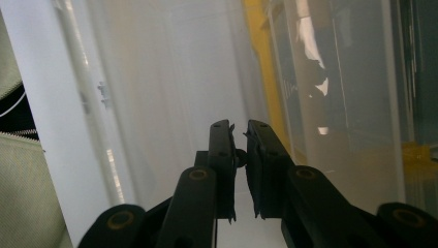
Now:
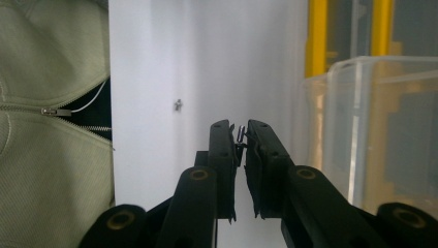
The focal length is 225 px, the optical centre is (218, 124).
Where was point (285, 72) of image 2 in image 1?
[217, 21]
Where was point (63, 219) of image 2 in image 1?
[13, 232]
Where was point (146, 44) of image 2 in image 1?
[46, 26]
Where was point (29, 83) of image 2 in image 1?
out of view
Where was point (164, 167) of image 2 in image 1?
[102, 162]
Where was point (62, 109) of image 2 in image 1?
out of view
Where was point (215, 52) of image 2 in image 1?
[125, 16]
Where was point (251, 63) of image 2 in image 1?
[172, 19]
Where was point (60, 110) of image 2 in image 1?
out of view
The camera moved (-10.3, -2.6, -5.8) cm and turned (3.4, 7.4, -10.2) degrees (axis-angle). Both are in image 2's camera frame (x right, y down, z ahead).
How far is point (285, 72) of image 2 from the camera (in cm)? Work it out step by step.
Same point in image 1: (217, 21)
Lens distortion: small
With the camera's turn undone = (217, 21) rotated by (-3.4, -7.4, 10.2) degrees = (205, 35)
Parallax in x = 205 - 285 = -80 px
Pixels from centre = 205 - 218 = -13 px
Depth = (focal length * move right - pixels from centre * move ahead) / parallax = (225 * (-10.3) - (-13) * (-5.8)) / (-80) = (-2317.5 - 75.4) / (-80) = -2392.9 / (-80) = 29.9 cm
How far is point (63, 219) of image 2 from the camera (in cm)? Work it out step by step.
Same point in image 1: (13, 232)
Lens distortion: small
With the camera's turn undone = (13, 232) rotated by (-3.4, -7.4, 10.2) degrees = (-77, 219)
Parallax in x = -77 - 63 = -140 px
Pixels from centre = -77 - 218 = -295 px
Depth = (focal length * move right - pixels from centre * move ahead) / parallax = (225 * (-10.3) - (-295) * (-5.8)) / (-140) = (-2317.5 - 1711) / (-140) = -4028.5 / (-140) = 28.8 cm
